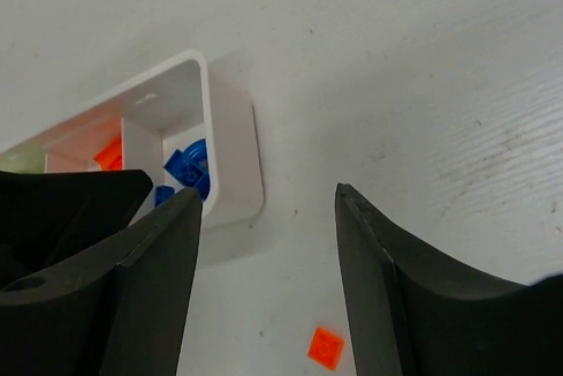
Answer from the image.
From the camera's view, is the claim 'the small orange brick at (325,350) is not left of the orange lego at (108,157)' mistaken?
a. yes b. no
b.

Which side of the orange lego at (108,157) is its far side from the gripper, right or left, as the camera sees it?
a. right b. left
b.

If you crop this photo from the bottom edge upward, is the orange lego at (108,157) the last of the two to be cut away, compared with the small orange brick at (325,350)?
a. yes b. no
a.

